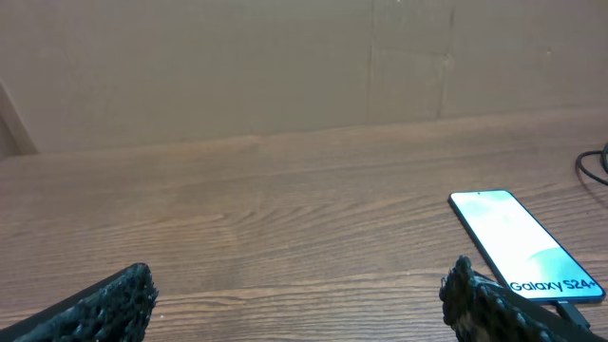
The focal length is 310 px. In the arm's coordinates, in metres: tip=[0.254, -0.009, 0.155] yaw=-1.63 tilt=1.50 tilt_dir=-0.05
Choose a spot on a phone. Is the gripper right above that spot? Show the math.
Phone: at (535, 267)
Going straight down, the gripper lands: below the picture
Error right in the picture ≈ 0.206 m
Error up in the picture ≈ 0.136 m
Picture right, in the arm's axes = (cos(yaw), sin(yaw)) = (cos(-1.63), sin(-1.63)) = (-0.059, -0.998)
Picture up, in the arm's axes = (-sin(yaw), cos(yaw)) = (0.998, -0.059)
Move = error right × picture right + error up × picture up = 0.206 × (-0.059, -0.998) + 0.136 × (0.998, -0.059) = (0.124, -0.214) m
Target = tip + move = (0.254, -0.009) + (0.124, -0.214) = (0.378, -0.223) m
Length of the move = √(0.124² + (-0.214)²) = 0.247 m
Lined up (within 0.02 m)? 0.247 ≥ 0.02, so no
